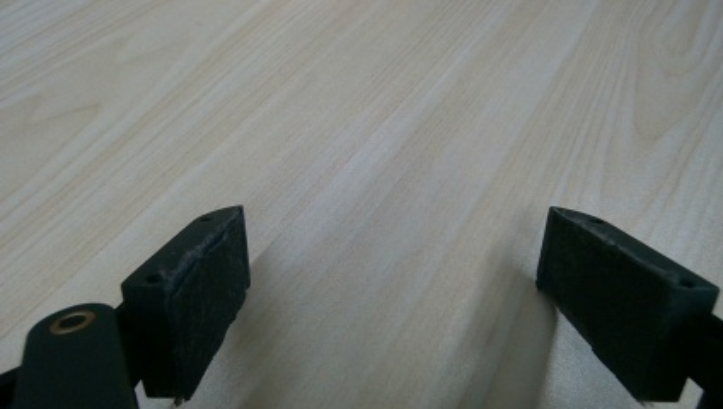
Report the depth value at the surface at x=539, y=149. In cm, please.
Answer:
It's about 12.7 cm away.
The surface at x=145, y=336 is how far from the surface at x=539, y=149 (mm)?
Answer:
Roughly 124 mm.
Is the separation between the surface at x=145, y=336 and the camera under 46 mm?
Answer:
No
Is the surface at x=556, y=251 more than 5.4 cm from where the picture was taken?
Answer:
Yes
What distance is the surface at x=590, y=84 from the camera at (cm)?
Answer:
14.0 cm.
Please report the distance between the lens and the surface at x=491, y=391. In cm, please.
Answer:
Around 9.2 cm.
